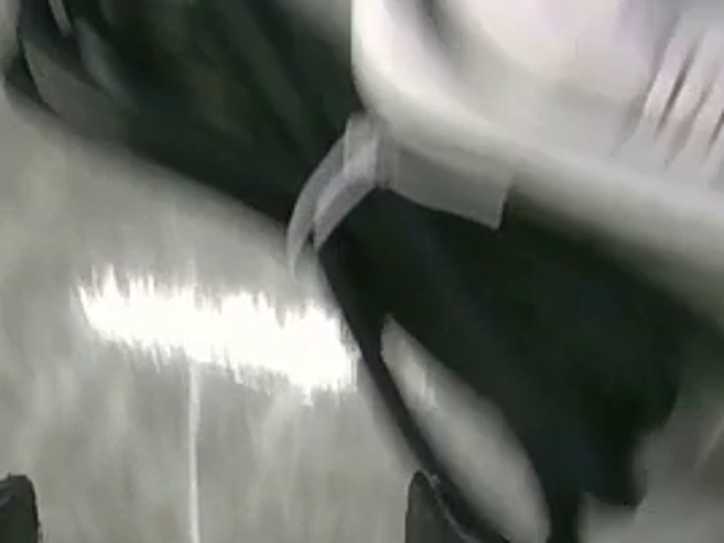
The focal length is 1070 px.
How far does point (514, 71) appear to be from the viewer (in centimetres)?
17.4

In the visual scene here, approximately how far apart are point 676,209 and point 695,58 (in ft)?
0.079

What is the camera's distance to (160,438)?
250 millimetres

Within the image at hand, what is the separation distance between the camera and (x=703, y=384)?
0.688 feet

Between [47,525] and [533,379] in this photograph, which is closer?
[533,379]

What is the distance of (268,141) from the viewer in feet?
0.667

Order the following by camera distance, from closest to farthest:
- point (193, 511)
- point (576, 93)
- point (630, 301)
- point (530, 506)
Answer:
point (576, 93) → point (630, 301) → point (530, 506) → point (193, 511)

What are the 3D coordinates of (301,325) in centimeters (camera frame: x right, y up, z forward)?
(-1.4, -1.2, 23.6)

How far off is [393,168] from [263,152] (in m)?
0.025

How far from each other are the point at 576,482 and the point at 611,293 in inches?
1.40

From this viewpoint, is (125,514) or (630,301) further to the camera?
(125,514)

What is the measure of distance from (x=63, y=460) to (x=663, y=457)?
0.468 feet

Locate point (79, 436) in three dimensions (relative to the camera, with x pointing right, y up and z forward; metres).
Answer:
(-0.071, -0.041, 0.258)

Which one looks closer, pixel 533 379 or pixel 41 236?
pixel 533 379

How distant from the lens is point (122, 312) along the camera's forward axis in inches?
9.80

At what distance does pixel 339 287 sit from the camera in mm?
203

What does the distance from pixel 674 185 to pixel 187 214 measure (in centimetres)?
10.8

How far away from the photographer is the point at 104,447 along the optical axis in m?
0.256

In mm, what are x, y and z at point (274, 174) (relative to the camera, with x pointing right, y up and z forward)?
(-17, 18, 201)

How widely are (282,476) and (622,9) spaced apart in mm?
126

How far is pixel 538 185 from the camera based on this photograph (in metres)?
0.188

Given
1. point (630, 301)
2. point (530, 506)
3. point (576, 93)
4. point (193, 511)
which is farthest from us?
point (193, 511)

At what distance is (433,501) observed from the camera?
5.28 inches
